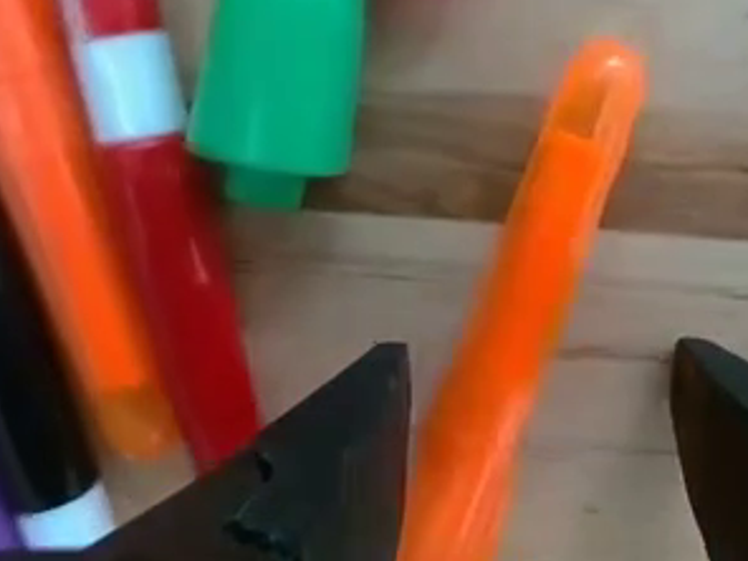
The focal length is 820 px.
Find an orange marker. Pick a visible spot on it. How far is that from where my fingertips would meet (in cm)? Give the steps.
Where the fingertips would meet: at (551, 371), depth ≈ 10.9 cm
Orange marker: at (461, 494), depth ≈ 10.7 cm
Forward = object depth - fingertip depth = 10.7 - 10.9 = -0.2 cm
Right of the fingertips ≈ -1.2 cm
Down from the fingertips ≈ 1.6 cm
Distance = sqrt(forward^2 + right^2 + down^2) = sqrt((-0.2)^2 + (-1.2)^2 + 1.6^2) = 2.0 cm
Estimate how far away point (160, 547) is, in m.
0.06
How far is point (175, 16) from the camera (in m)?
0.10
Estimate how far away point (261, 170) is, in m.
0.09
